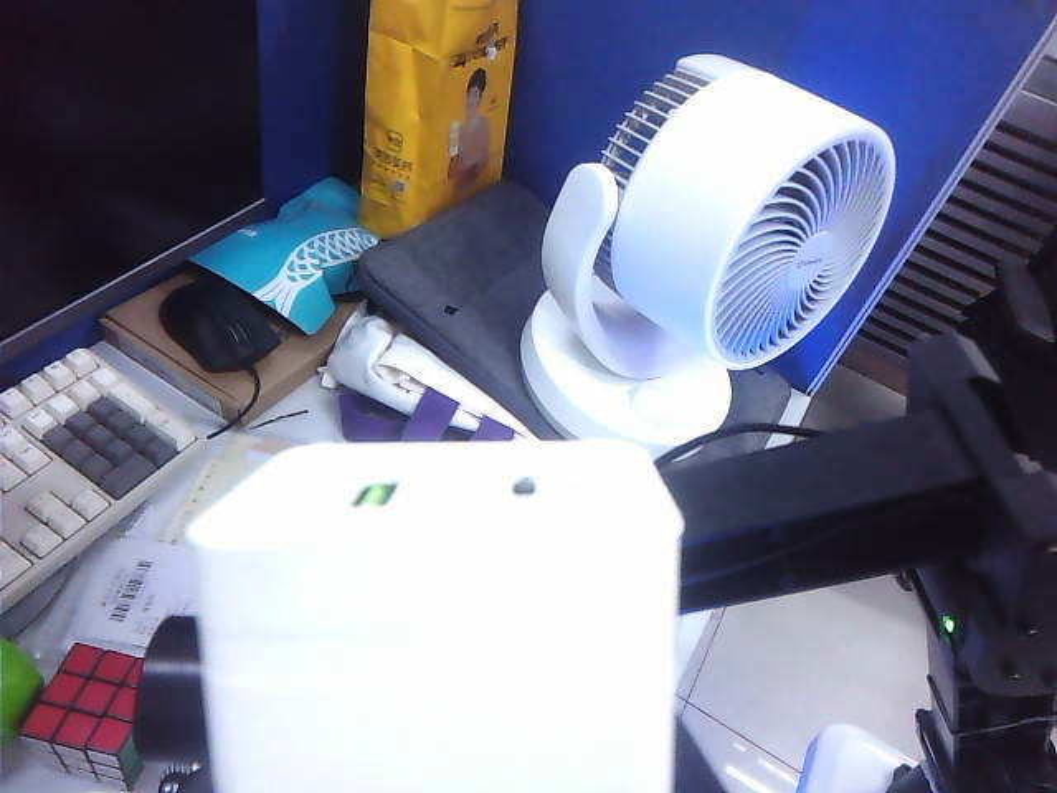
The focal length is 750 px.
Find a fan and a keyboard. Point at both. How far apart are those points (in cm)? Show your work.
Fan: at (724, 222), depth ~ 47.7 cm
Keyboard: at (90, 445), depth ~ 57.5 cm
Gap in the image plane ~ 48.4 cm
Depth gap = 57.5 - 47.7 = 9.8 cm
Total distance = sqrt(gap in the image plane**2 + depth gap**2) = sqrt(48.4**2 + 9.8**2) = 49.4 cm
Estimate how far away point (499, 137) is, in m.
0.86
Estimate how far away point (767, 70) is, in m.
0.71
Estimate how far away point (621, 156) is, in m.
0.54
